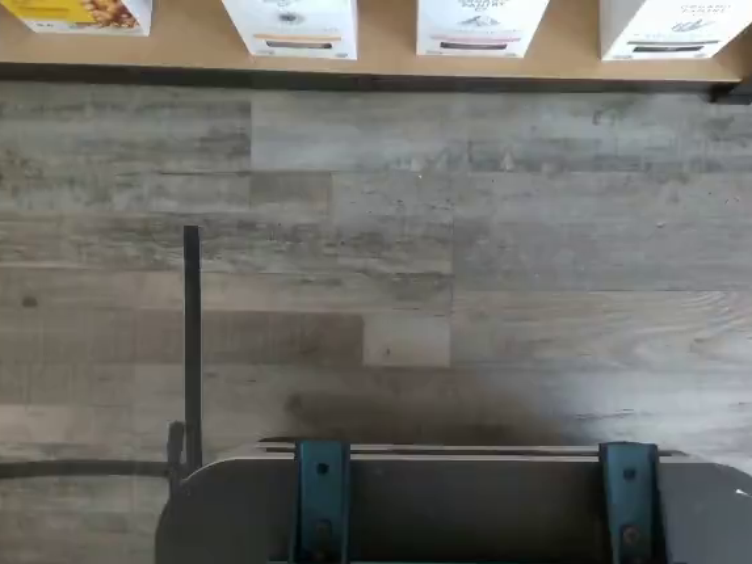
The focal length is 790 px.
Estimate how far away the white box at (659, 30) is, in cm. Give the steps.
Actual size ≈ 14.3 cm
Edge pixels: (600, 30), (743, 30)
Apparent size = 743 - 600 = 143 px
Depth = focal length * actual size / apparent size = 790 * 14.3 / 143 = 79.0 cm
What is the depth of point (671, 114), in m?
0.96
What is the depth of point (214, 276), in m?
0.97
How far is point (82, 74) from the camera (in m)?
0.95
